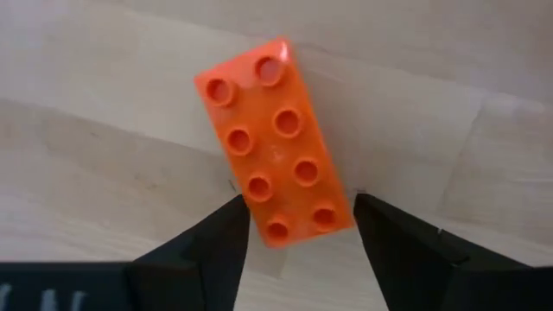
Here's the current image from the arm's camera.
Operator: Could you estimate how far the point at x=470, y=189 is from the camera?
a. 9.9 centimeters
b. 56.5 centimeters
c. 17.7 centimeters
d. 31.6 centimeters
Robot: a
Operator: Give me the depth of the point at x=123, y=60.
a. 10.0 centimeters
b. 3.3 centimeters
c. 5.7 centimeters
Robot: a
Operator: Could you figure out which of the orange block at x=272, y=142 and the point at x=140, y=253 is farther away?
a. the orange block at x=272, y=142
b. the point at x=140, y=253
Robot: b
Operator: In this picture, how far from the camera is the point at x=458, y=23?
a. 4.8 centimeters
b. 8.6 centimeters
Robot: b
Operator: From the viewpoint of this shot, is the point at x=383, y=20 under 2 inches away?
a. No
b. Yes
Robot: a
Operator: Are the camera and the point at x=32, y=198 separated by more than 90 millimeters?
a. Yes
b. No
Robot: a
